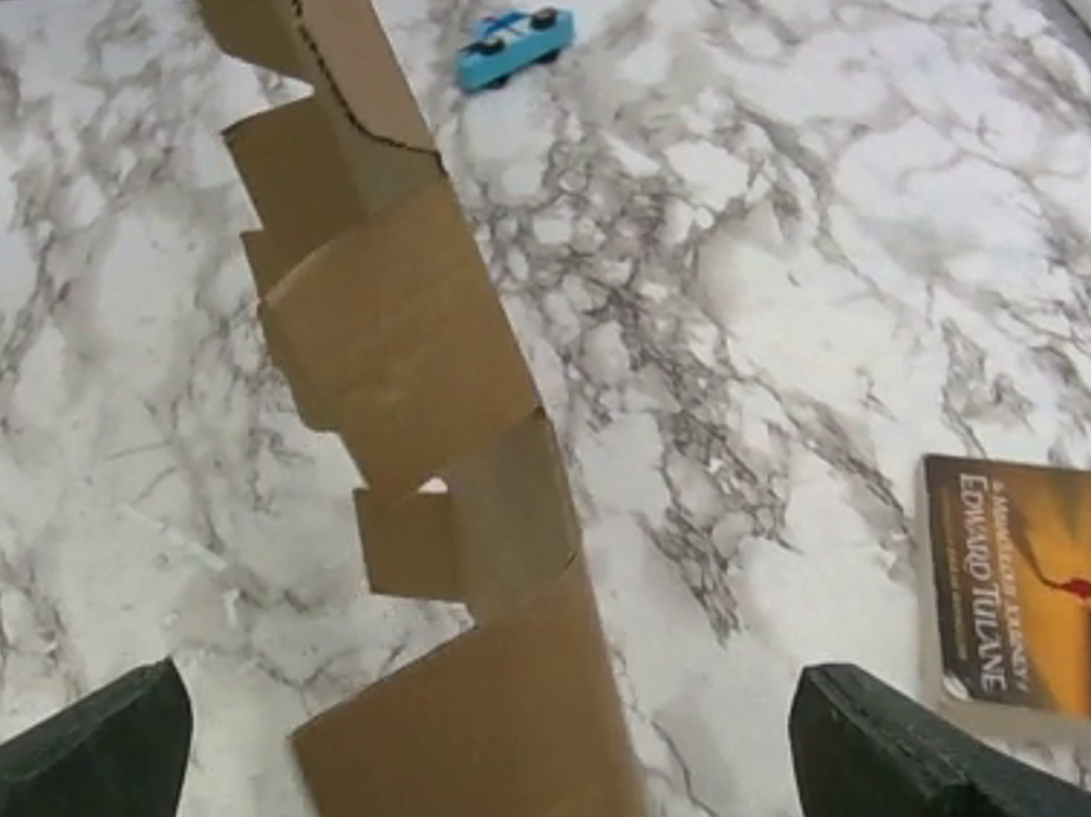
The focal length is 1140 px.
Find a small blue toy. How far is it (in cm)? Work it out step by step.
Location: (512, 41)
Endpoints: (456, 71), (570, 14)
Size in pixels = √((570 - 456)² + (71 - 14)²) = 127 px
Physical size ≈ 7.9 cm
Distance = focal length · physical size / size in pixels = 1140 · 7.9 / 127 = 70.9 cm
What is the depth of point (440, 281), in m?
0.19
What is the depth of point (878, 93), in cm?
66.4
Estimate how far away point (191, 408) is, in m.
0.54
